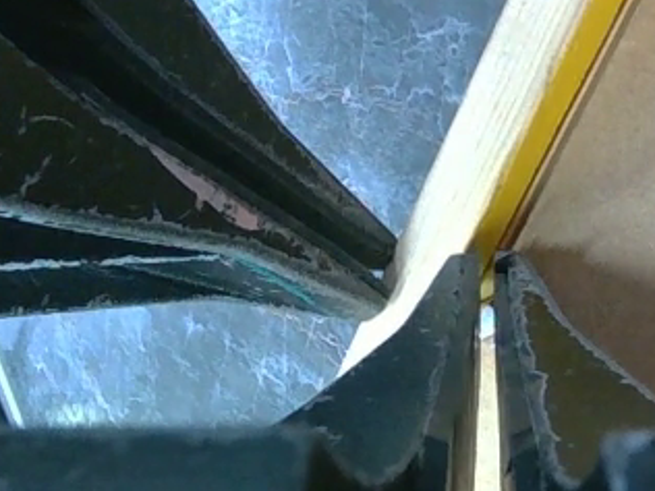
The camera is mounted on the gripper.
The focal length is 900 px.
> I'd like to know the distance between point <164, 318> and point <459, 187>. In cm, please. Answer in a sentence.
Measured point to point, point <164, 318> and point <459, 187> are 16.1 centimetres apart.
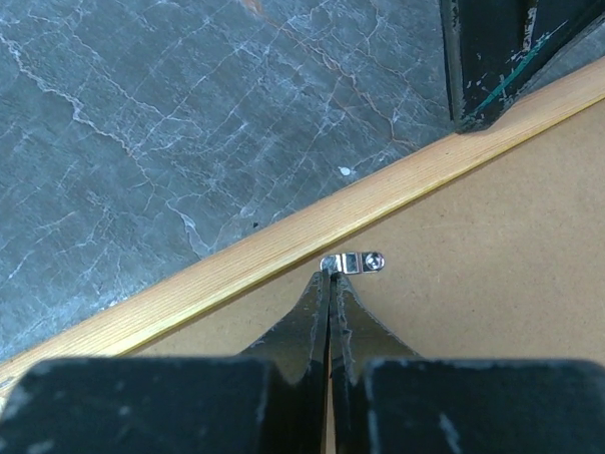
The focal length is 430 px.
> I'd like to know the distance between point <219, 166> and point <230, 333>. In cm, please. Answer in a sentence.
Measured point to point, point <219, 166> and point <230, 333> are 6.5 centimetres apart.
